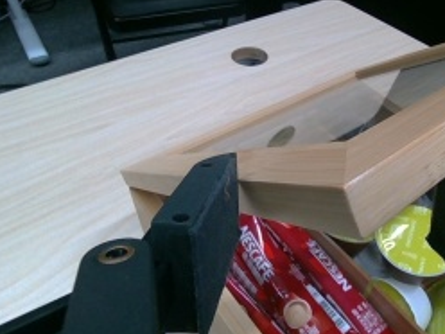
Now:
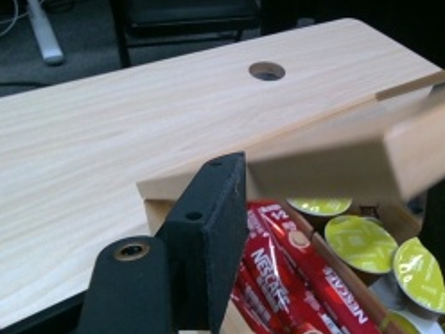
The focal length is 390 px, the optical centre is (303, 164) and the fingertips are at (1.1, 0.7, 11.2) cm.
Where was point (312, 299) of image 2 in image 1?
[297, 271]
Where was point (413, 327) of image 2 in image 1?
[397, 292]
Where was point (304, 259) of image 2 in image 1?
[288, 233]
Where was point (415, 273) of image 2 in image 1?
[396, 241]
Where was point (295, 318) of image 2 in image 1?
[280, 289]
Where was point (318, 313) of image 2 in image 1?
[303, 284]
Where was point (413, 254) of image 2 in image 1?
[396, 224]
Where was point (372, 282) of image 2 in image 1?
[356, 253]
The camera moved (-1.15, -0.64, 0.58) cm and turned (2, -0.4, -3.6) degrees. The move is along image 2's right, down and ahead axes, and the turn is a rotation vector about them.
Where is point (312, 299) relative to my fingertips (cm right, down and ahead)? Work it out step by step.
In image 1: (297, 271)
Lens distortion: small
With the camera's turn undone = (297, 271) rotated by (-2, 0.4, 3.6) degrees = (292, 285)
Parallax in x = 292 - 312 = -20 px
Pixels from centre = 292 - 303 = -11 px
Depth = (focal length × move right - pixels from centre × move ahead) / parallax = (390 × (-1.15) - (-11) × 0.58) / (-20) = (-448.5 - (-6.38)) / (-20) = -442.12 / (-20) = 22.1 cm
Right of the camera = (x - centre x) × depth / focal length = (312 - 303) × 22.1 / 390 = 0.5 cm
Down from the camera = (y - centre y) × depth / focal length = (299 - 164) × 22.1 / 390 = 7.7 cm
Offset = (right, down, depth) - fingertips = (0.5, 7.7, 22.1) - (1.1, 0.7, 11.2) = (-0.6, 7.0, 10.9) cm
Between the fingers? no
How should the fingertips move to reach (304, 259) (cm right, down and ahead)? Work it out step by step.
In image 1: (288, 233)
Lens distortion: small
With the camera's turn undone = (288, 233) rotated by (-2, 0.4, 3.6) degrees = (286, 246)
Parallax in x = 286 - 304 = -18 px
Pixels from centre = 286 - 303 = -17 px
Depth = (focal length × move right - pixels from centre × move ahead) / parallax = (390 × (-1.15) - (-17) × 0.58) / (-18) = (-448.5 - (-9.86)) / (-18) = -438.64 / (-18) = 24.4 cm
Right of the camera = (x - centre x) × depth / focal length = (304 - 303) × 24.4 / 390 = 0.1 cm
Down from the camera = (y - centre y) × depth / focal length = (259 - 164) × 24.4 / 390 = 5.9 cm
Offset = (right, down, depth) - fingertips = (0.1, 5.9, 24.4) - (1.1, 0.7, 11.2) = (-1.0, 5.2, 13.2) cm
Between the fingers? no
